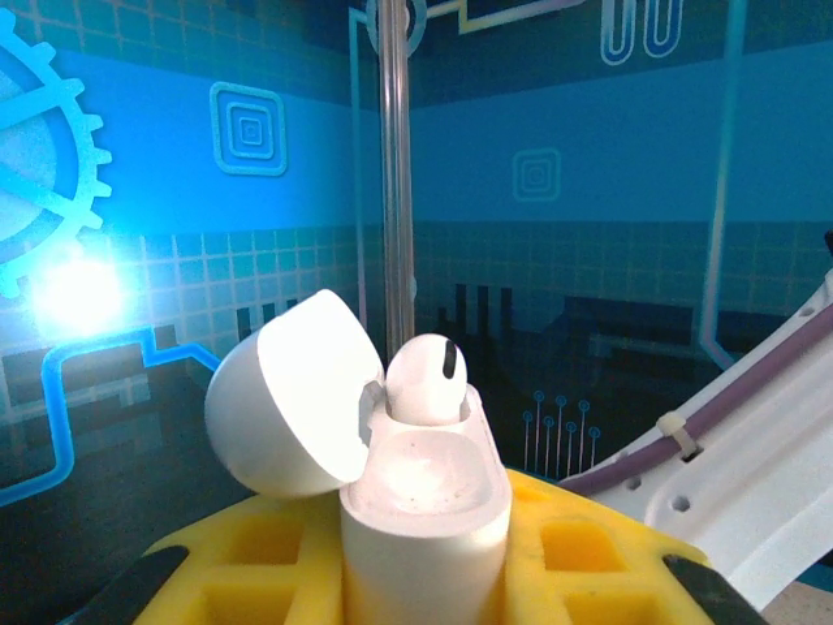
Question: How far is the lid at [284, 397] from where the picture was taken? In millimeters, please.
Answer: 57 millimeters from the camera.

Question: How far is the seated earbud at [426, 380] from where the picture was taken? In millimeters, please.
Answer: 81 millimeters from the camera.

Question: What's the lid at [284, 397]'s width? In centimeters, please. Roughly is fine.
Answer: 2 centimeters wide.

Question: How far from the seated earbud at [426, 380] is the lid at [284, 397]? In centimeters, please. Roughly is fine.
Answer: Looks like 3 centimeters.

